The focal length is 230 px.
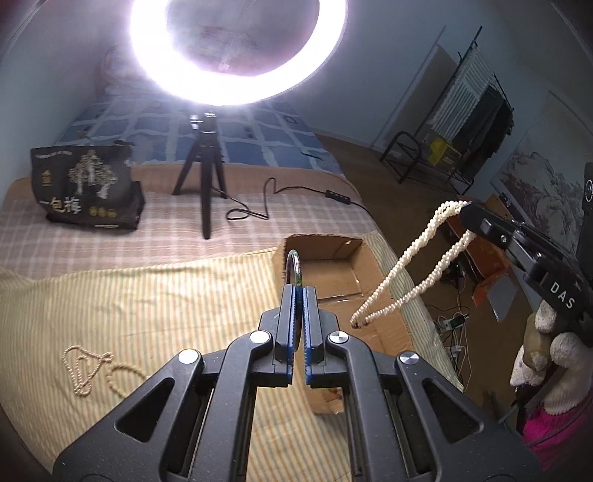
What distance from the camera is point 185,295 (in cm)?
28.6

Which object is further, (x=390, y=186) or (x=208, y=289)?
(x=390, y=186)

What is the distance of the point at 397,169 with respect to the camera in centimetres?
195.6

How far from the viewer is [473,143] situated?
1.589 m

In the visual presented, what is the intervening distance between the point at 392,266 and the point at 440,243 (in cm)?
121.2

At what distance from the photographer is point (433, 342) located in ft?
1.280

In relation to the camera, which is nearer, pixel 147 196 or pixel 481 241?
pixel 147 196

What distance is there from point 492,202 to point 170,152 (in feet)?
6.947

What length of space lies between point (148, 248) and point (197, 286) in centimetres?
10.6

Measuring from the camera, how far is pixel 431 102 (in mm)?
1751

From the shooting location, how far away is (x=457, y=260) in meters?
1.079

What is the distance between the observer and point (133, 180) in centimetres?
37.8

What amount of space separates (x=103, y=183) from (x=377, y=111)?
6.873 ft

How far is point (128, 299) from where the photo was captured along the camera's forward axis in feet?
0.803

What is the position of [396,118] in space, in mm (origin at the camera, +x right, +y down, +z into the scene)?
(956, -1111, 1859)

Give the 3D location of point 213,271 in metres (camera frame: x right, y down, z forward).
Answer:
(-0.126, 0.057, 0.326)

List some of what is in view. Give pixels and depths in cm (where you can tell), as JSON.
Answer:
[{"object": "tripod", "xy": [205, 178], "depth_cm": 32.7}, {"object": "striped yellow cloth", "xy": [130, 297], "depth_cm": 24.7}, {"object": "cardboard box", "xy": [352, 260], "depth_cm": 42.8}, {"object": "thin bangle", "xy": [295, 265]}]

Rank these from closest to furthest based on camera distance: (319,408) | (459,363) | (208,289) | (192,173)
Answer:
(319,408), (208,289), (192,173), (459,363)
